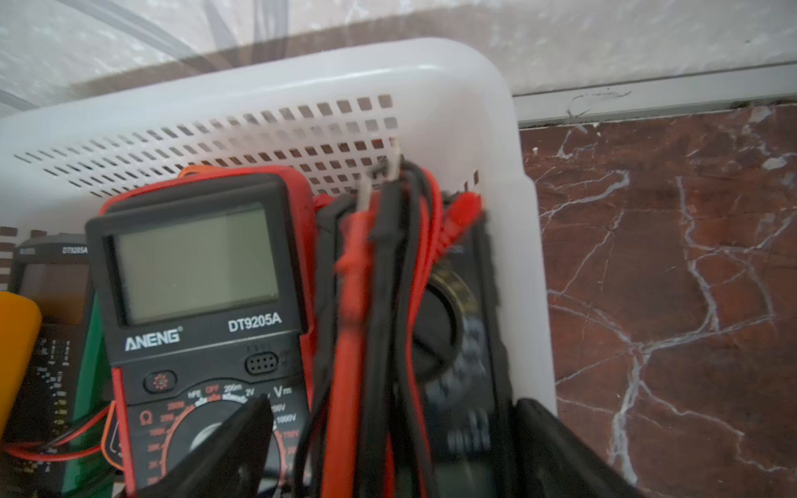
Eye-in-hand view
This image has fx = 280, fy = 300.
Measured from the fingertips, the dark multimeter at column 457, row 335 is 3.2 cm away.
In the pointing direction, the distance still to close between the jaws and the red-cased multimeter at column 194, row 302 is 2.6 cm.
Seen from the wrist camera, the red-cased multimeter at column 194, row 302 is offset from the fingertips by 7.7 cm to the left.
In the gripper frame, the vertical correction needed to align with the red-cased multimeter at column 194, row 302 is 2.2 cm up.
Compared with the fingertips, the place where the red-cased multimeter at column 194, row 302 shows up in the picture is higher.
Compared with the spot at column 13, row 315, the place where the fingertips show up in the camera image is lower.
